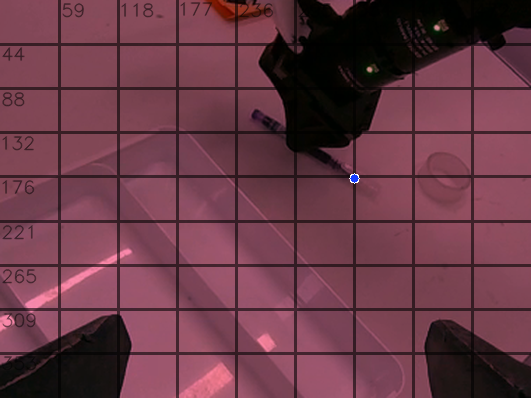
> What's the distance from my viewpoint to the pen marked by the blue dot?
Approx. 52.4 cm.
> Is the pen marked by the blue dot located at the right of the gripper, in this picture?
Yep.
